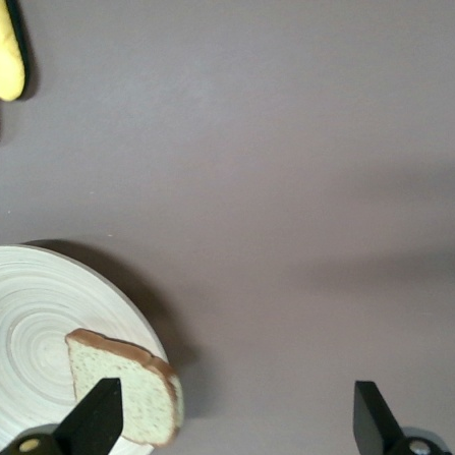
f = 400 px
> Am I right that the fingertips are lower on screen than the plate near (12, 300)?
yes
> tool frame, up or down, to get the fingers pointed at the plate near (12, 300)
down
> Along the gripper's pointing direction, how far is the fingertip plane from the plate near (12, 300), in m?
0.271
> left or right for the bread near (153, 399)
left
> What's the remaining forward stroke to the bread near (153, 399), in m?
0.225
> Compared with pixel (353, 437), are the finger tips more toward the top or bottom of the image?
top
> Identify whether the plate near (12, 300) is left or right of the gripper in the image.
left
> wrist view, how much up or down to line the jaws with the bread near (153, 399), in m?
down 0.124
